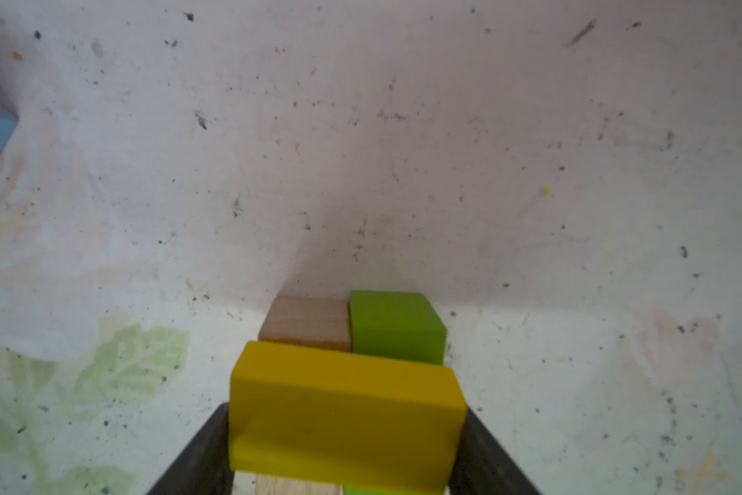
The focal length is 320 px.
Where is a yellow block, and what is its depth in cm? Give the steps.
Pixel: (342, 418)
Endpoints: (230, 403), (460, 434)
Apparent size = sqrt((460 - 230)^2 + (434 - 403)^2) = 232 px
Actual size: about 5.9 cm
Depth = focal length * actual size / apparent size = 320 * 5.9 / 232 = 8.1 cm
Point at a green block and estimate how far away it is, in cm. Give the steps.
Pixel: (395, 323)
Endpoints: (350, 319), (446, 331)
Apparent size = sqrt((446 - 350)^2 + (331 - 319)^2) = 97 px
Actual size: about 3.0 cm
Depth = focal length * actual size / apparent size = 320 * 3.0 / 97 = 9.9 cm
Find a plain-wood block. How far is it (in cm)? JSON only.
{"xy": [304, 322], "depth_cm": 10.7}
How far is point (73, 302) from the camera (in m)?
0.125
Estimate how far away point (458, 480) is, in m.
0.082
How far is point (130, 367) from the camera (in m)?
0.131
